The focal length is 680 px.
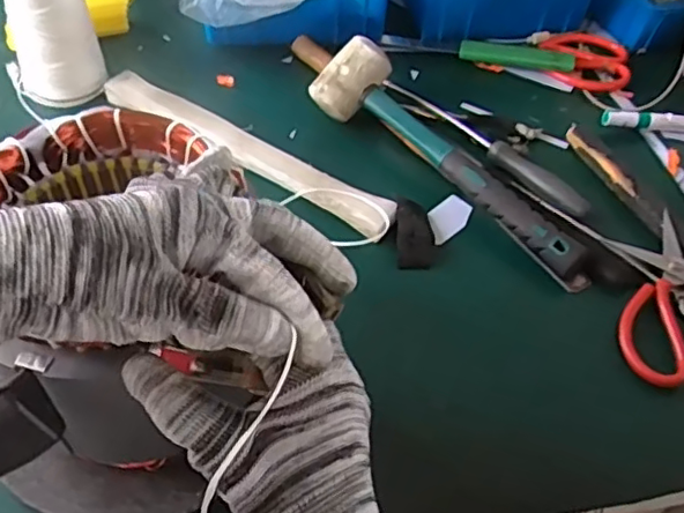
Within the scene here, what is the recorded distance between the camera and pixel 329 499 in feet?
0.898

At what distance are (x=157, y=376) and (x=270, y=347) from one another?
0.162 feet

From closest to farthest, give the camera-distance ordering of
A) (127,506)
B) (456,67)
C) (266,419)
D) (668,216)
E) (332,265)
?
1. (266,419)
2. (332,265)
3. (127,506)
4. (668,216)
5. (456,67)

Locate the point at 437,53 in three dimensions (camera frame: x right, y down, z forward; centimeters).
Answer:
(10.1, -21.5, 71.9)

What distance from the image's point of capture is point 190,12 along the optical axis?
589 millimetres

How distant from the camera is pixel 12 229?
0.232 meters

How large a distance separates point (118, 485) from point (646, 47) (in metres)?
0.666

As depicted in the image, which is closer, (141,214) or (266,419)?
(141,214)

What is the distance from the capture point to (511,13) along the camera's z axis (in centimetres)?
71.4

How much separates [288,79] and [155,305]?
481mm

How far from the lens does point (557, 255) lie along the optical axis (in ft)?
1.706

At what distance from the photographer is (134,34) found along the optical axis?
727 mm

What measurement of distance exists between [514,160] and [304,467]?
15.63 inches

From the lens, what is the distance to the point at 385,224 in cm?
53.1

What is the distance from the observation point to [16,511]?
384 millimetres

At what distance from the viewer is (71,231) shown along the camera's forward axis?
23.7cm

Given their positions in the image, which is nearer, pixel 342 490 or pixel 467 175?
pixel 342 490

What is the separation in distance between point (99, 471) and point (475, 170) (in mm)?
360

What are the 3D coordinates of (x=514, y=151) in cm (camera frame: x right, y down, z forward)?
(15.2, -9.2, 59.4)

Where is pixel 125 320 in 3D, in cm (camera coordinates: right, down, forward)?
(-7.6, 2.3, 23.9)

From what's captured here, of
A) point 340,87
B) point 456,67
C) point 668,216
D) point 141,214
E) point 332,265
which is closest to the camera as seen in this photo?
point 141,214

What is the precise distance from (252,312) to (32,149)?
6.84 inches

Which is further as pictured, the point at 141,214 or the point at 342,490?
the point at 342,490
